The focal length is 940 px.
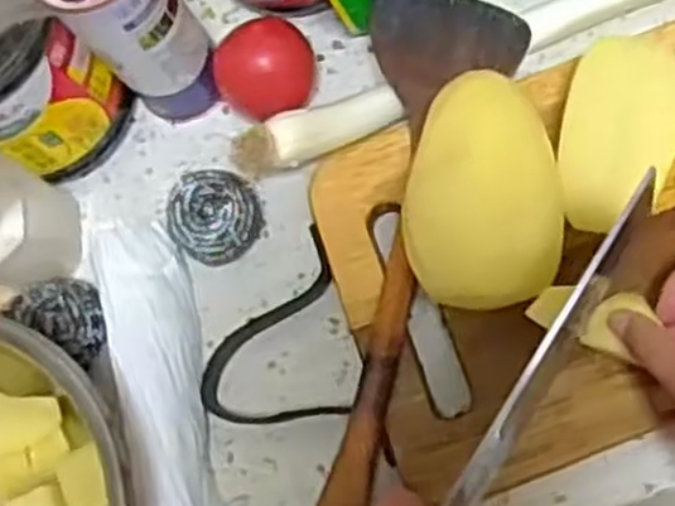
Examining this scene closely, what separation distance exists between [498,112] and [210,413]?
0.221 m

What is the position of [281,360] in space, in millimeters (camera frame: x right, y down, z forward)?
(-28, 57, 526)

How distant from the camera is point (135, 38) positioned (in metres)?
0.478

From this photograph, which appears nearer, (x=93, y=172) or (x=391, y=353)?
(x=391, y=353)

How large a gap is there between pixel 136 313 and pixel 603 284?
0.796 feet

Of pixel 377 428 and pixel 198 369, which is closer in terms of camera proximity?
pixel 377 428

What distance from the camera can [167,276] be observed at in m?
0.536

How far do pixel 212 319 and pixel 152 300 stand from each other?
41 mm

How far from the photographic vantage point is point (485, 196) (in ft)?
1.477

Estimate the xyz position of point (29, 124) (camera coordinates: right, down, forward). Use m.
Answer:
(-0.154, -0.067, 0.502)

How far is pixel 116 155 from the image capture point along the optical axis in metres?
0.578

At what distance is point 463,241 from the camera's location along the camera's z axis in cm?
44.6

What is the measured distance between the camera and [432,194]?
0.456 meters

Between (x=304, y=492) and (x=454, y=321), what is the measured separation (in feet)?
0.387

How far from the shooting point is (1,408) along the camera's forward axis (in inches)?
20.76

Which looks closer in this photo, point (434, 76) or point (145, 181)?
point (434, 76)

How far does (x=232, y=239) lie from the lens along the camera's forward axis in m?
0.526

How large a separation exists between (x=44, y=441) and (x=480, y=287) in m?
0.248

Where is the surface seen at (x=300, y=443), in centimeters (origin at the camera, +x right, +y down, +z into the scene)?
(-1.7, 9.9, 51.6)

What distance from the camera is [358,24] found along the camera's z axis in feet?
1.737

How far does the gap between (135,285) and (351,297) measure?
4.47 inches
